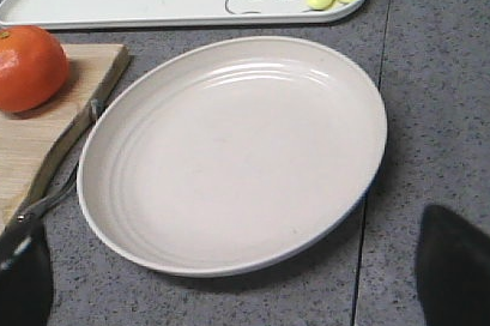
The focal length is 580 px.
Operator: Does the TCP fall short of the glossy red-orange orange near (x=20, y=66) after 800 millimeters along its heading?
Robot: no
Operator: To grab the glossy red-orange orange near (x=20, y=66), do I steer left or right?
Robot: From what I can see, left.
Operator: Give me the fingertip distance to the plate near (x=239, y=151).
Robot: approx 27.1 centimeters
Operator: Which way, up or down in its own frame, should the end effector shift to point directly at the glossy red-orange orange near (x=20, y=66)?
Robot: Move the gripper down.
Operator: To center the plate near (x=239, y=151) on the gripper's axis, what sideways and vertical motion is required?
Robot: Move 0.5 centimeters right and 10.0 centimeters down.
